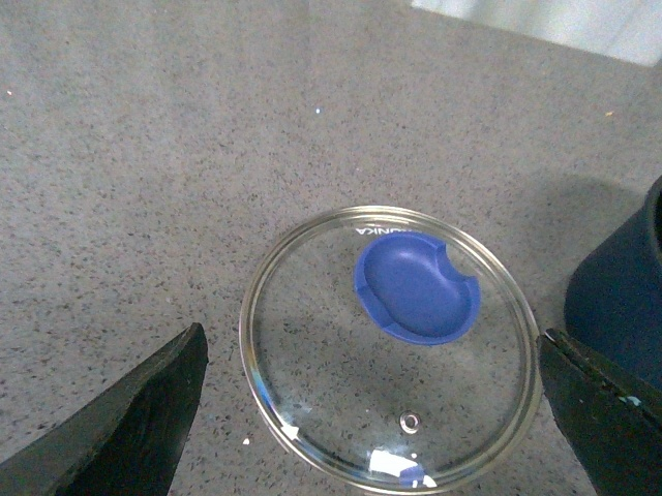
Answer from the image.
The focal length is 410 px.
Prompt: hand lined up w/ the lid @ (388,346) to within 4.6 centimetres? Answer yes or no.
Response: no

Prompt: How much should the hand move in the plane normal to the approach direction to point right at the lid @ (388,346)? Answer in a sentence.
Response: It's 2.4 centimetres right and 9.1 centimetres down in the gripper's frame.

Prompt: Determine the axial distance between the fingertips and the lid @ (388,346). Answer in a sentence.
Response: The approach-axis offset between the TCP and the lid @ (388,346) is 9.7 centimetres.

